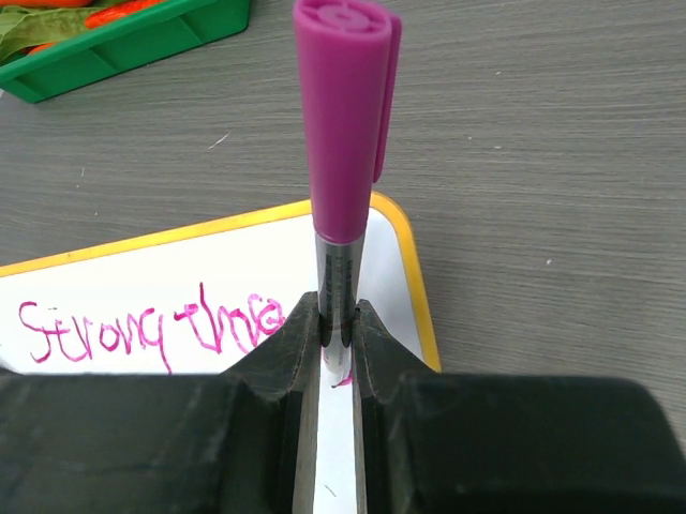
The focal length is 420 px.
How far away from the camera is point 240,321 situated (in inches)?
7.77

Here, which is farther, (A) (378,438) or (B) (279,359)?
(B) (279,359)

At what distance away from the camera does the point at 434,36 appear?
347 mm

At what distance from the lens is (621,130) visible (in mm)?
273

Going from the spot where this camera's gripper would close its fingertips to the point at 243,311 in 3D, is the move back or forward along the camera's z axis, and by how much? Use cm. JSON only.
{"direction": "forward", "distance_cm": 4.6}

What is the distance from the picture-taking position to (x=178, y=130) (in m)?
0.43

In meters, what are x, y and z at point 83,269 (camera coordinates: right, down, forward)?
(-0.138, 0.007, 0.219)

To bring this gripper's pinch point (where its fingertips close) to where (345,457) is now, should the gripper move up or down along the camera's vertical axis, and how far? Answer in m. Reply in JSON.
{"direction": "down", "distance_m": 0.081}

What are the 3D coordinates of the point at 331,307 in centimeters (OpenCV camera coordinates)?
(-0.3, 1.3, 11.0)

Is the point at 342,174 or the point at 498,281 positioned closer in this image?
the point at 342,174

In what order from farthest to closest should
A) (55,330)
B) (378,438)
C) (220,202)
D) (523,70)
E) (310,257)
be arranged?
(220,202) → (523,70) → (55,330) → (310,257) → (378,438)

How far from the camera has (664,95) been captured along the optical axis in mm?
270

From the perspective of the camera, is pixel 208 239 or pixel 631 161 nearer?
pixel 208 239

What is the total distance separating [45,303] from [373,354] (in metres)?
0.23

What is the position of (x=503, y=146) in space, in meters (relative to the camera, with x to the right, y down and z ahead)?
(0.114, -0.079, 0.299)

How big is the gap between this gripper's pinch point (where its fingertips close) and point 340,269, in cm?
6.0

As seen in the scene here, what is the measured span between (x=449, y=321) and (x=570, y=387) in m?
0.25

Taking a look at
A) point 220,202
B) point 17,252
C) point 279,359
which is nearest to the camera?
point 279,359

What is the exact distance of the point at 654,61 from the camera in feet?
0.91

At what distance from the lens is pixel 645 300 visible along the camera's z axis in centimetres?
24.3

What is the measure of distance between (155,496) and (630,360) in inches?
10.90

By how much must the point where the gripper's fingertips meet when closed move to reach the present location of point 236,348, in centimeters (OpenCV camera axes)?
(-5.0, 2.7, 5.4)

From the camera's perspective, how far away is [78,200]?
1.498 ft

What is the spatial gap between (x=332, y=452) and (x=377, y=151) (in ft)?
0.59

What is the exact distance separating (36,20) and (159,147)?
218 mm

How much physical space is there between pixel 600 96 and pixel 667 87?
1.47 inches

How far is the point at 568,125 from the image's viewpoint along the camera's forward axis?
287 mm
